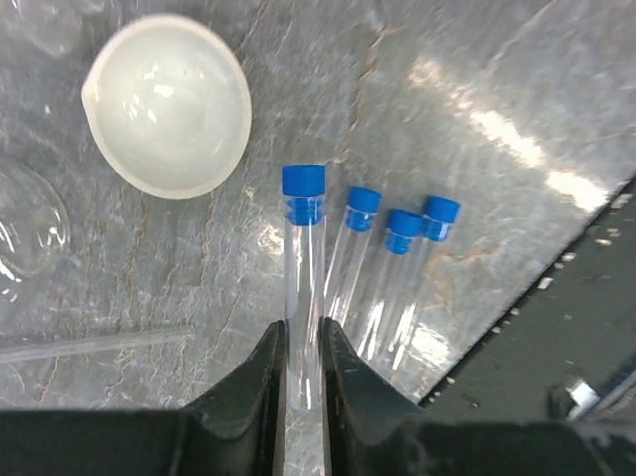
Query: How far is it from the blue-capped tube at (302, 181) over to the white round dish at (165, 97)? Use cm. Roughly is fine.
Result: I get 9 centimeters.
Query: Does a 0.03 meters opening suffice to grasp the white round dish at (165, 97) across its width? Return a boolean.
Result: False
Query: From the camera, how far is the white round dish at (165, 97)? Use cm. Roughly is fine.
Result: It's about 17 centimeters away.
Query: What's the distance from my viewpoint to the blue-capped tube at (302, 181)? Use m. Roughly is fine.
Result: That's 0.12 meters.
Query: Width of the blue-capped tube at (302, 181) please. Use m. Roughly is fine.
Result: Just about 0.01 meters.
